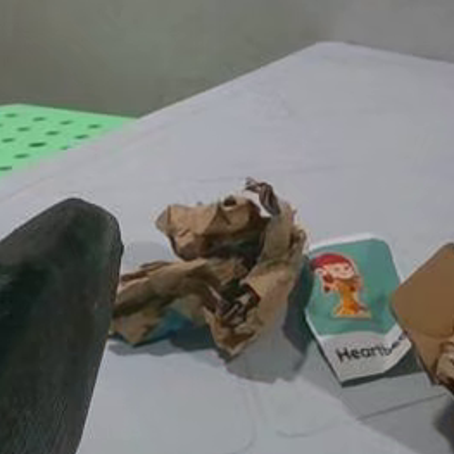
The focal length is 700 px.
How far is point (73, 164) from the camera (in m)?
0.459
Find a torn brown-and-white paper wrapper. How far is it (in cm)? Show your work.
Pixel: (237, 245)
Endpoints: (179, 329), (268, 185)
Apparent size = √((268 - 179)² + (329 - 185)²) = 169 px
True size ≈ 7.2 cm
Depth = focal length · true size / apparent size = 700 · 7.2 / 169 = 29.8 cm
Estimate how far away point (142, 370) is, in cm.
27.8
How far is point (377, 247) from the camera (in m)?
0.350
